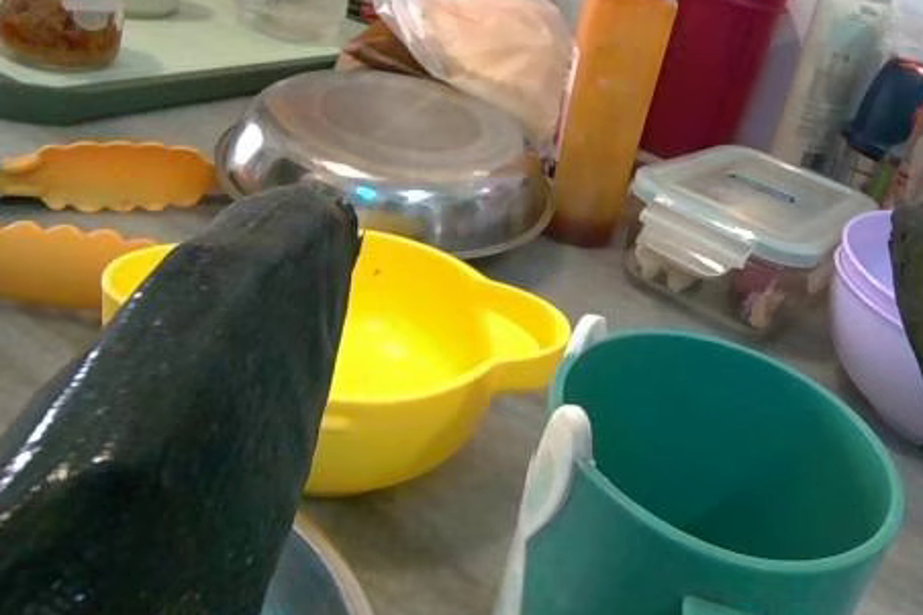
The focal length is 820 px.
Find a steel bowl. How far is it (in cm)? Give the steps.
Pixel: (435, 168)
Endpoints: (245, 114), (550, 197)
Apparent size = √((550 - 245)² + (197 - 114)²) = 316 px
True size ≈ 16.5 cm
Depth = focal length · true size / apparent size = 820 · 16.5 / 316 = 42.8 cm
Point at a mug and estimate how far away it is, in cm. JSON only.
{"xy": [691, 558], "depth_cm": 14.8}
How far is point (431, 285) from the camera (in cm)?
30.9
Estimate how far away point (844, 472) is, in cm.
21.0
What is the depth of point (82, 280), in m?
0.304
